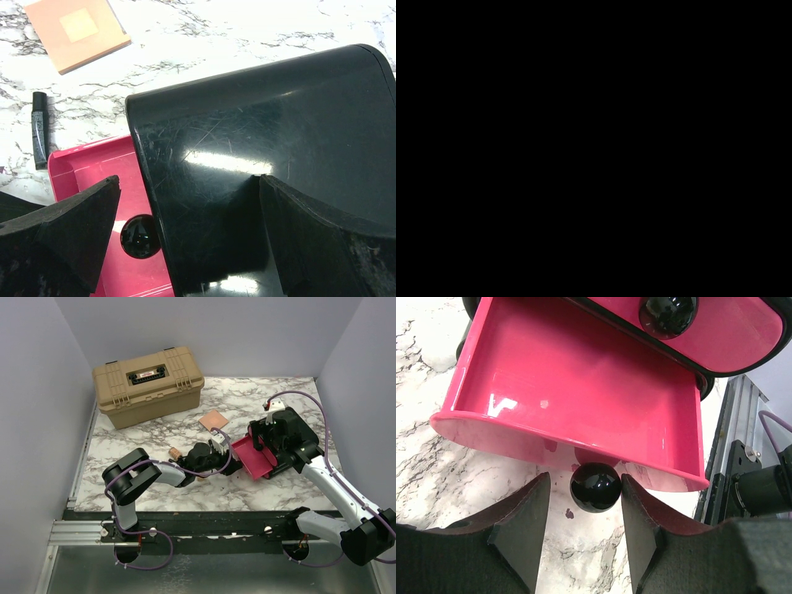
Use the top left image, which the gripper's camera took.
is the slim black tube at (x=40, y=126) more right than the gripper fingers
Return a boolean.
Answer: false
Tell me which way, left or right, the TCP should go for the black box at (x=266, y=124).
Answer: Hmm, right.
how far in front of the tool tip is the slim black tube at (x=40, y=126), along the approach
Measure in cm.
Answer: Estimated 13.4 cm.
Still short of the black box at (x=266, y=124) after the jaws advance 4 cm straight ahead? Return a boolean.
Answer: false
